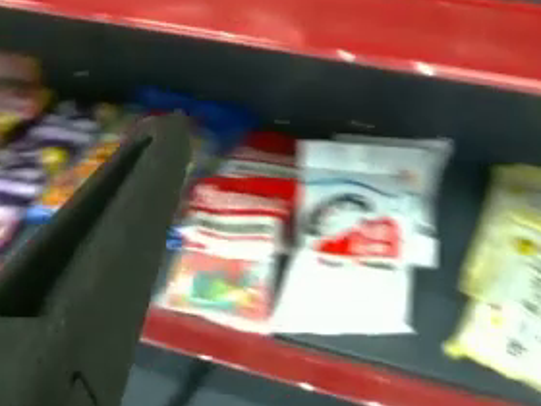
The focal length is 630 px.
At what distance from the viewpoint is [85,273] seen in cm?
9.1

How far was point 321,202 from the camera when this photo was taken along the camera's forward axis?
27.61 inches

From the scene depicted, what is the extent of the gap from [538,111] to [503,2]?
0.455m

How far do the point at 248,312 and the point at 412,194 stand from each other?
0.216 m

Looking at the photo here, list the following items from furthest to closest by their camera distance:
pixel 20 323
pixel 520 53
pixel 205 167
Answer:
pixel 205 167, pixel 520 53, pixel 20 323

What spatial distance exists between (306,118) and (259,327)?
11.81 inches

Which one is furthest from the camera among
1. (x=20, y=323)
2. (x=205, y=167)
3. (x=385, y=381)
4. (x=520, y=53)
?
(x=205, y=167)

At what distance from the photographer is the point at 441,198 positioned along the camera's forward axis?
2.421ft

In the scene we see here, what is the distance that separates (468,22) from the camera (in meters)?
0.283

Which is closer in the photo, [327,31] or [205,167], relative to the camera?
[327,31]

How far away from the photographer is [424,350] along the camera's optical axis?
0.624 meters

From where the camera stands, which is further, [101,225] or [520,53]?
[520,53]

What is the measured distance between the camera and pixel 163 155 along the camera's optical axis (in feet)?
0.381

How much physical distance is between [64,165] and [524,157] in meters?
0.574

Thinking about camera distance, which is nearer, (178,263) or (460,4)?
(460,4)

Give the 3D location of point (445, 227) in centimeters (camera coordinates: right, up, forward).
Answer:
(20.2, -2.9, 71.2)

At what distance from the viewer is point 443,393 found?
1.993ft

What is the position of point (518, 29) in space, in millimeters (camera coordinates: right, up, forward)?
(114, 79, 275)

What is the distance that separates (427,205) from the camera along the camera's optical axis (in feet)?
2.292

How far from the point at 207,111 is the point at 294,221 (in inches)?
9.00

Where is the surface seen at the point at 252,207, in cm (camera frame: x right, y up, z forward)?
(-1.6, -0.6, 72.2)

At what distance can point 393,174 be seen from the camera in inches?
28.00
